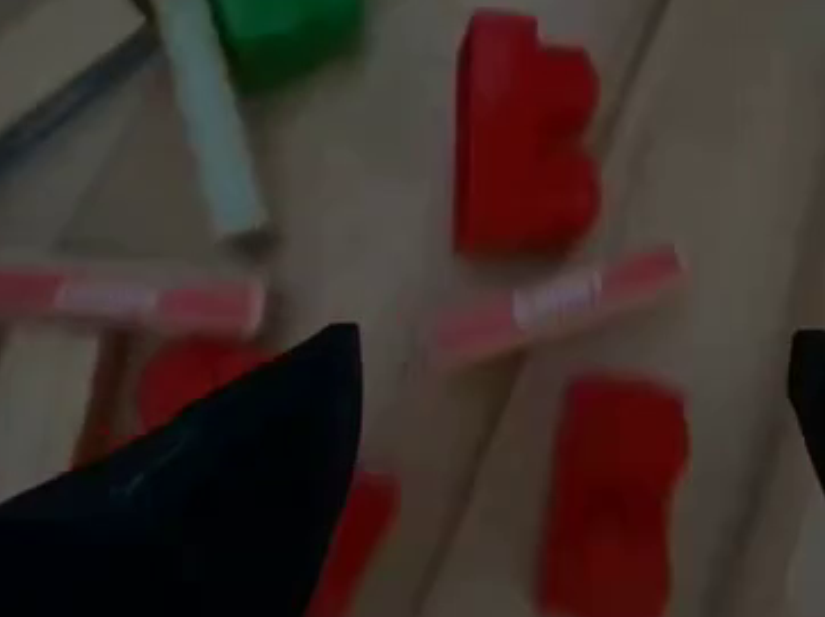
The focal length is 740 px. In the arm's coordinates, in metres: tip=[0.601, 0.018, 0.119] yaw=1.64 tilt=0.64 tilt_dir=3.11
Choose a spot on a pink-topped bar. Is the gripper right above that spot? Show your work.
Pink-topped bar: pixel (557, 308)
Spot straight below the gripper: (521, 393)
Offset right in the picture ≈ 0.010 m
Offset up in the picture ≈ 0.025 m
Picture right, in the arm's axes = (cos(yaw), sin(yaw)) = (cos(1.64), sin(1.64)) = (-0.069, 0.998)
Picture up, in the arm's axes = (-sin(yaw), cos(yaw)) = (-0.998, -0.069)
Move = offset right * picture right + offset up * picture up = 0.010 * (-0.069, 0.998) + 0.025 * (-0.998, -0.069) = (-0.026, 0.008) m
Goal = tip + move = (0.601, 0.018) + (-0.026, 0.008) = (0.575, 0.026) m
Distance to move = sqrt((-0.026)^2 + 0.008^2) = 0.027 m
Lined up (within 0.02 m)? 0.027 >= 0.02, so no
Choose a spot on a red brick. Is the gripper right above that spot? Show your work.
Red brick: pixel (523, 133)
Spot straight below the gripper: (521, 393)
Offset right in the picture ≈ -0.002 m
Offset up in the picture ≈ 0.070 m
Picture right, in the arm's axes = (cos(yaw), sin(yaw)) = (cos(1.64), sin(1.64)) = (-0.069, 0.998)
Picture up, in the arm's axes = (-sin(yaw), cos(yaw)) = (-0.998, -0.069)
Move = offset right * picture right + offset up * picture up = -0.002 * (-0.069, 0.998) + 0.070 * (-0.998, -0.069) = (-0.070, -0.007) m
Goal = tip + move = (0.601, 0.018) + (-0.070, -0.007) = (0.531, 0.011) m
Distance to move = sqrt((-0.070)^2 + (-0.007)^2) = 0.070 m
Lined up (within 0.02 m)? 0.070 >= 0.02, so no
